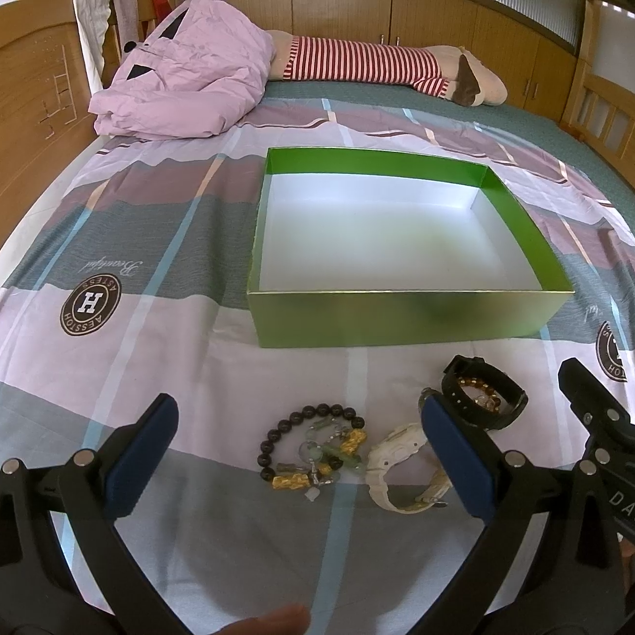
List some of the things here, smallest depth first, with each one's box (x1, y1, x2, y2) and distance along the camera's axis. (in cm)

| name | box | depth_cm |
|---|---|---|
| white wristwatch | [365, 423, 451, 514] | 15.9 |
| black wristwatch | [441, 355, 528, 430] | 17.1 |
| black beaded bracelet | [257, 403, 365, 482] | 18.5 |
| brown beaded bracelet | [458, 377, 501, 414] | 20.4 |
| green open box | [247, 148, 573, 347] | 30.1 |
| red striped pillow | [283, 36, 447, 96] | 69.4 |

